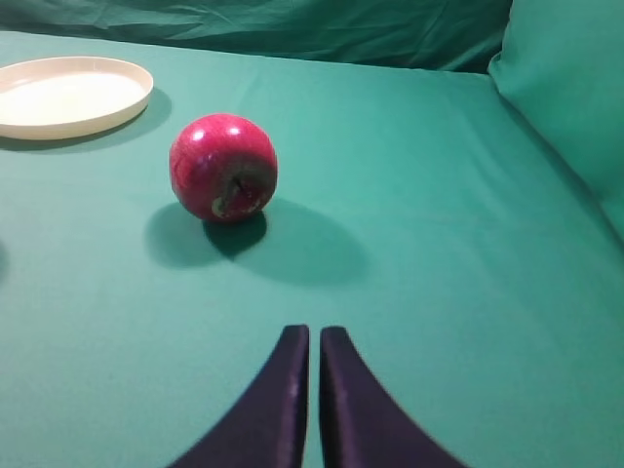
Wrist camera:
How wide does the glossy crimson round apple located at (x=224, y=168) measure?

7.6 cm

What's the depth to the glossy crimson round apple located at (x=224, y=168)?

32.7 cm

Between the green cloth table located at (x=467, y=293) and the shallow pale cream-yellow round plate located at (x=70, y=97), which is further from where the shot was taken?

The shallow pale cream-yellow round plate

